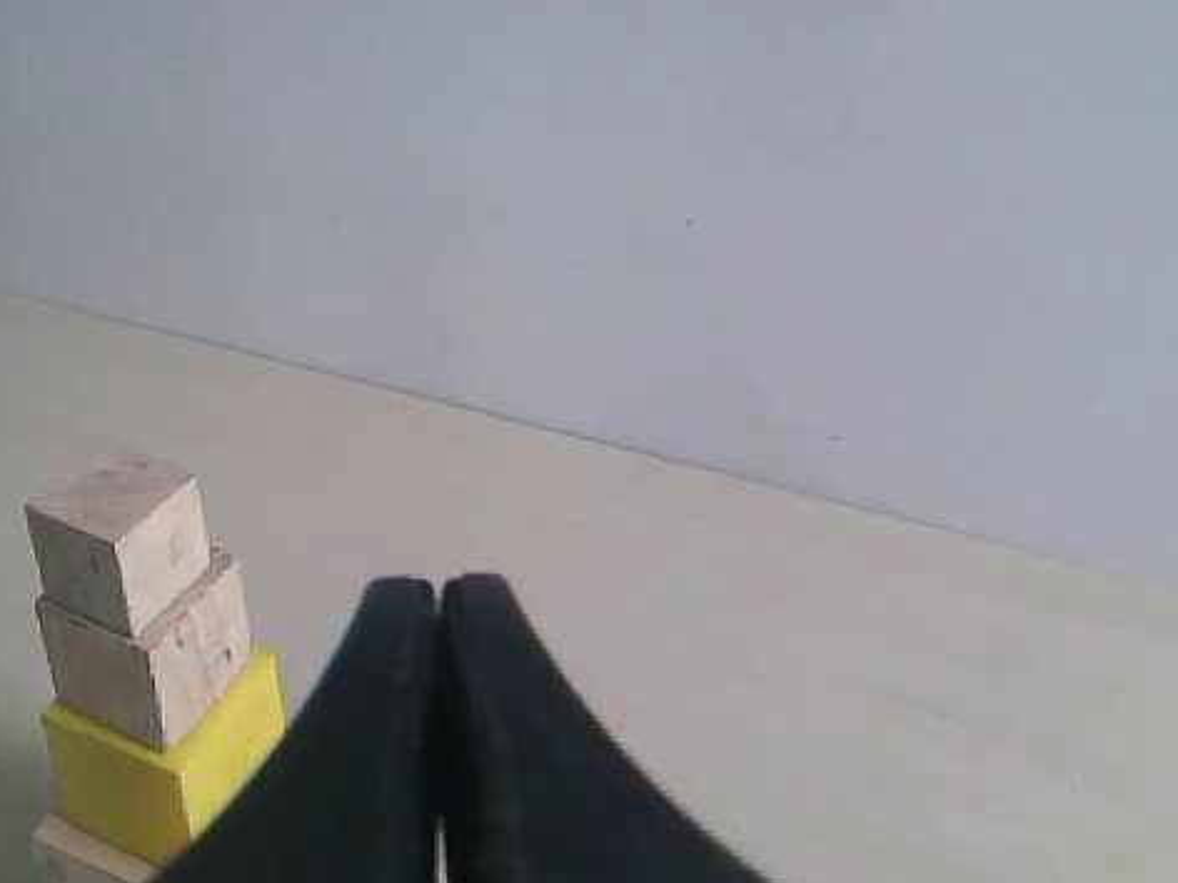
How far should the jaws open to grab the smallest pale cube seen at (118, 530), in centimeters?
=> Approximately 6.0 cm.
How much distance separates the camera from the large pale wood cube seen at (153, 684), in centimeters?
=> Approximately 39.7 cm.
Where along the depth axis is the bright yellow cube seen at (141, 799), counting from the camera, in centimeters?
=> Approximately 42.8 cm.
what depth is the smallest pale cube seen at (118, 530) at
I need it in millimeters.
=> Approximately 379 mm.
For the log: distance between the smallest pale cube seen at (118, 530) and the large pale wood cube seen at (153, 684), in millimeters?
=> Approximately 56 mm.
